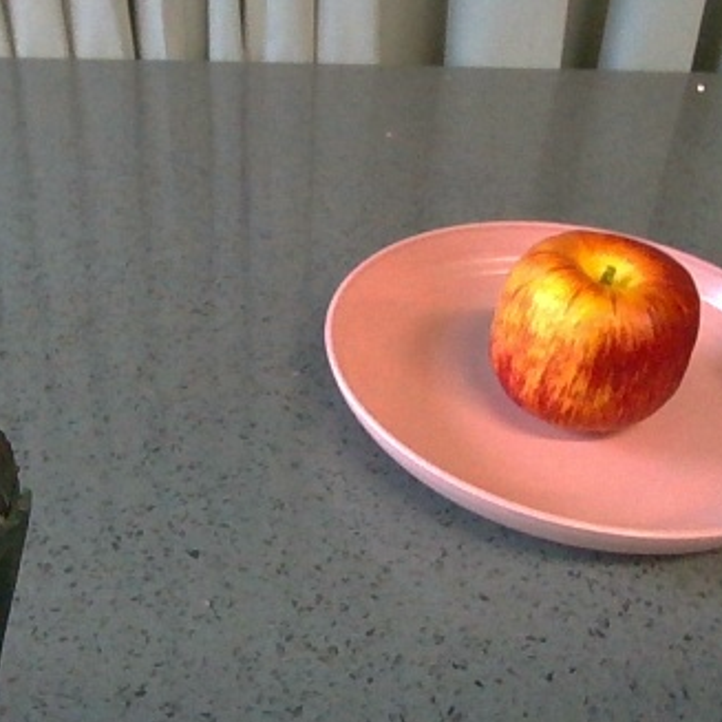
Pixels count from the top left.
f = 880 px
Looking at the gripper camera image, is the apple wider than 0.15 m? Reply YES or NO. NO.
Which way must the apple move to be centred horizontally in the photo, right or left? Left.
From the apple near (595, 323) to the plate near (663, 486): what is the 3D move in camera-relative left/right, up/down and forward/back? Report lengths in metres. 0.028 m to the right, 0.057 m down, 0.012 m forward.
